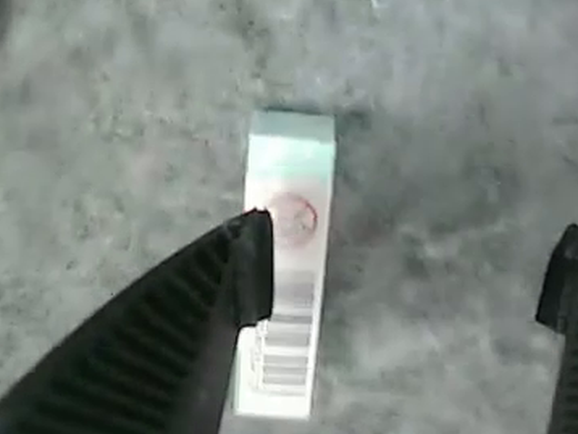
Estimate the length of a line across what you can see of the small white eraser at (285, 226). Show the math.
Real size ≈ 6.3 cm
Opposite edges: (270, 418), (294, 113)
Size in the image = √((294 − 270)² + (418 − 113)²) = 306 px
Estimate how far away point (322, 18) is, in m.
0.14
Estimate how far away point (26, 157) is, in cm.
14.4
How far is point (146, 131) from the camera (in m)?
0.14
